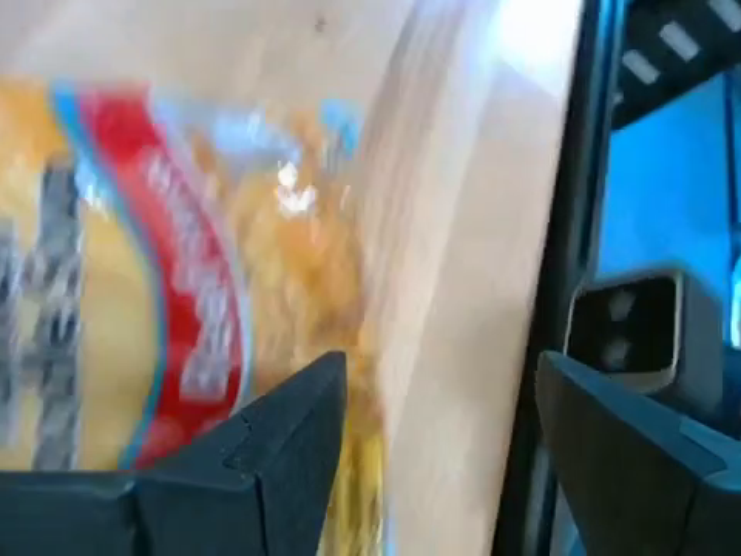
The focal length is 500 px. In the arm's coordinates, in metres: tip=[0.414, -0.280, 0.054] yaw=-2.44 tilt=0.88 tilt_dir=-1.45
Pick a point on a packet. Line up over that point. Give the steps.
Packet: at (125, 264)
Spot straight below the gripper: (324, 398)
Error right in the picture: about -0.062 m
Error up in the picture: about 0.022 m
Picture right, in the arm's axes = (cos(yaw), sin(yaw)) = (cos(-2.44), sin(-2.44)) = (-0.764, -0.645)
Picture up, in the arm's axes = (-sin(yaw), cos(yaw)) = (0.645, -0.764)
Move = error right * picture right + error up * picture up = -0.062 * (-0.764, -0.645) + 0.022 * (0.645, -0.764) = (0.062, 0.023) m
New position = tip + move = (0.414, -0.280) + (0.062, 0.023) = (0.476, -0.257) m
Distance to move = sqrt(0.062^2 + 0.023^2) = 0.066 m
Lined up before moving (within 0.02 m)? 0.066 >= 0.02, so no
